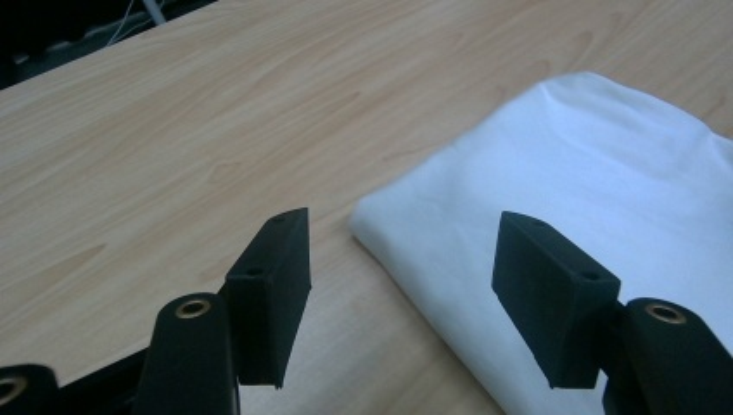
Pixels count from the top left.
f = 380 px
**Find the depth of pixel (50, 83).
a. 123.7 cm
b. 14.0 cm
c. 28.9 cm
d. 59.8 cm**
c

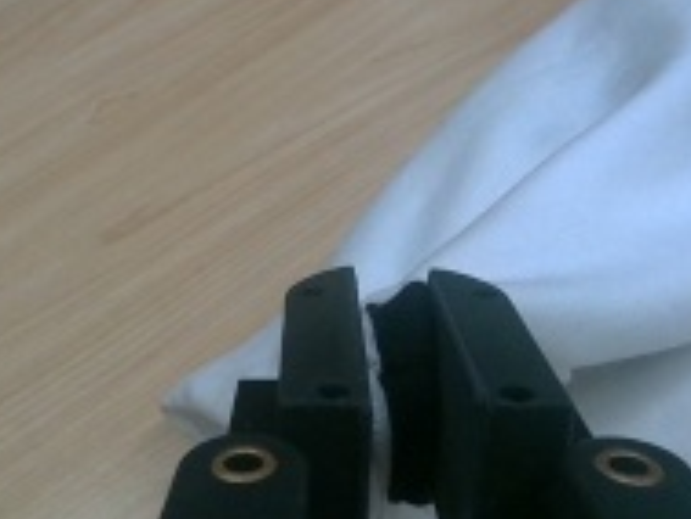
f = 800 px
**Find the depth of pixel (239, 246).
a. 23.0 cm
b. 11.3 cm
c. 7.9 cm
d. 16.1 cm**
a

